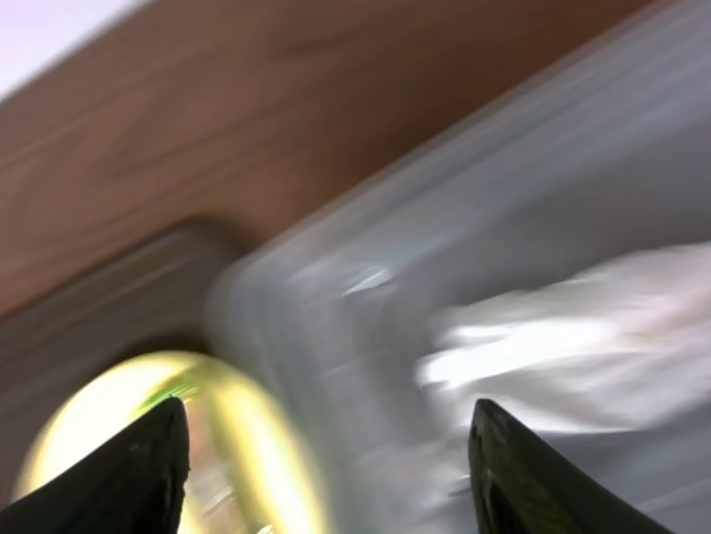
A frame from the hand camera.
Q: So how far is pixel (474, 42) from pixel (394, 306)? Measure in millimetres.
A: 149mm
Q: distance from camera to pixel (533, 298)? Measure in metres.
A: 0.232m
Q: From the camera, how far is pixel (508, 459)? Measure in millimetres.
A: 81mm
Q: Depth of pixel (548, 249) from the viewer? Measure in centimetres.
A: 23.9cm
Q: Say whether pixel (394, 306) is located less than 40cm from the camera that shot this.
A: Yep
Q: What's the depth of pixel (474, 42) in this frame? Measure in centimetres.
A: 26.3cm
